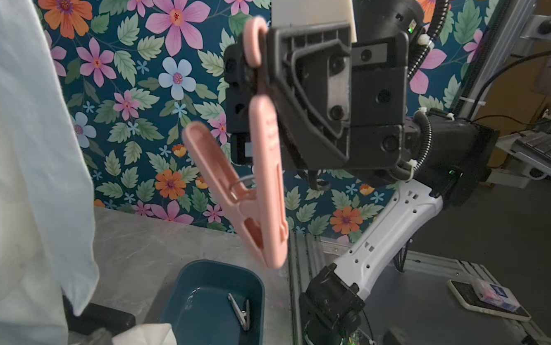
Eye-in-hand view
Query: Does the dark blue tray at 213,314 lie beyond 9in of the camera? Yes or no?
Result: Yes.
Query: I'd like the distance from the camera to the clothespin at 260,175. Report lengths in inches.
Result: 3.4in.
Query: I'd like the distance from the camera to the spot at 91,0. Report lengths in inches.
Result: 22.4in.
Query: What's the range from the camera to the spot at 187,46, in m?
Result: 0.610m.
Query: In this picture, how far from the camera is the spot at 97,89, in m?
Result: 0.638m.
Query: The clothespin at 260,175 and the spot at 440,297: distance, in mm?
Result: 815mm.
